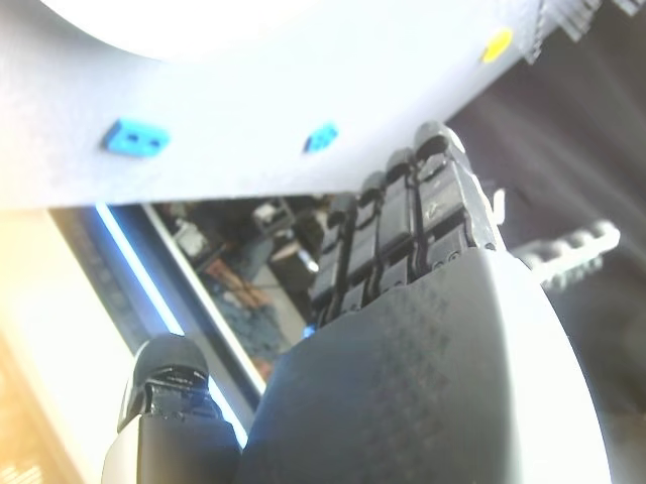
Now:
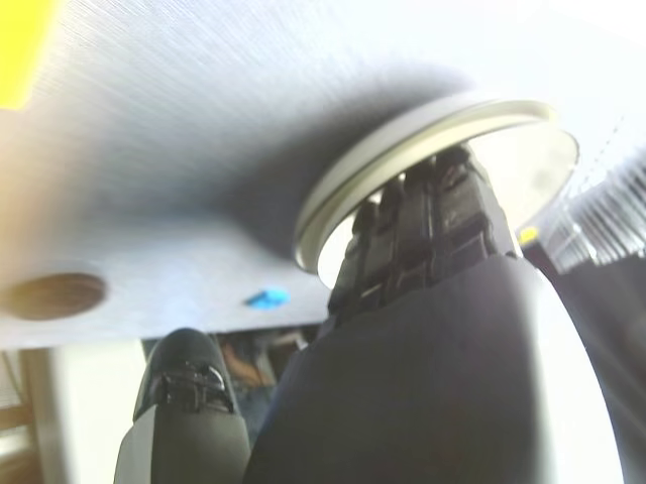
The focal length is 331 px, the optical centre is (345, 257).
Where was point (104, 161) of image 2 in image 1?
out of view
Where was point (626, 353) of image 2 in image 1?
[618, 172]
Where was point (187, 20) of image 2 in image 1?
out of view
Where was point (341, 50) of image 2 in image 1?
out of view
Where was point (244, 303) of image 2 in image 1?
[102, 147]
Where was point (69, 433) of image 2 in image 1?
[19, 357]
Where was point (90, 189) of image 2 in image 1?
out of view
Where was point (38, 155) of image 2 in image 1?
out of view
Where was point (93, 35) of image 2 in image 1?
out of view
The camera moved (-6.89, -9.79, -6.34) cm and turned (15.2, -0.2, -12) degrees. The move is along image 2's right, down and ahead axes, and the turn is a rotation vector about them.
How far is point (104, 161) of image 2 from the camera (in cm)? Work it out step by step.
In image 1: out of view, so can't triangulate
Estimated depth ~ 12.4 cm
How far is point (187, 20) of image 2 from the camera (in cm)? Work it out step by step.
In image 1: out of view, so can't triangulate
Estimated depth ~ 9.6 cm
